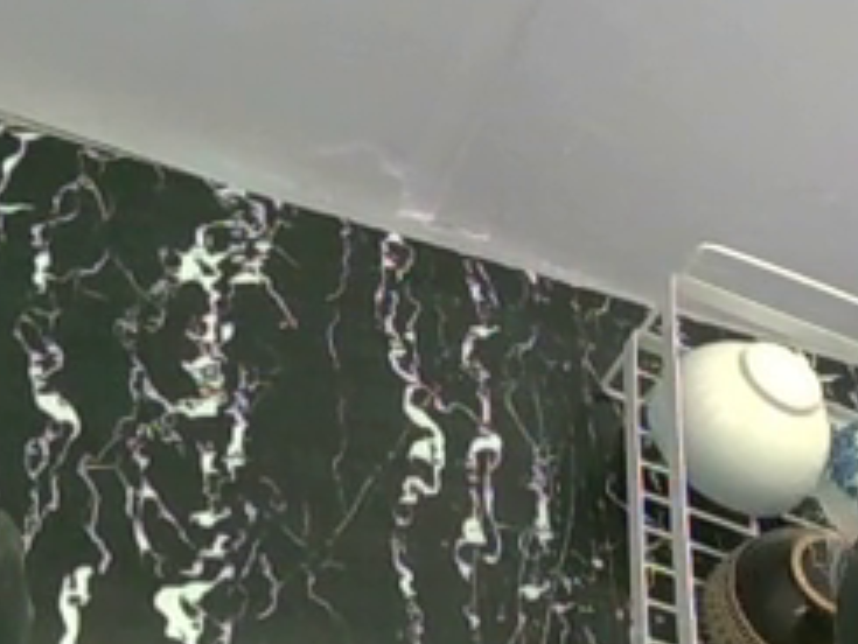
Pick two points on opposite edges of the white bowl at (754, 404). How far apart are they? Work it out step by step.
True size ≈ 10.2 cm
Edge pixels: (724, 345), (755, 514)
Size in pixels = √((755 - 724)² + (514 - 345)²) = 172 px
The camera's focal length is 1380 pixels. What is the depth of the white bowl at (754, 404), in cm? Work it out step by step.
Distance from the camera = focal length · true size / size in pixels = 1380 · 10.2 / 172 = 81.8 cm
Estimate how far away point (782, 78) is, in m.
0.911
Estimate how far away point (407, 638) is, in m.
0.729
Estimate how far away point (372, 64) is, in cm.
89.7
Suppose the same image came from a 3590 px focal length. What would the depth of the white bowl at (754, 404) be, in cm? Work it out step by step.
Distance from the camera = focal length · true size / size in pixels = 3590 · 10.2 / 172 = 212.9 cm
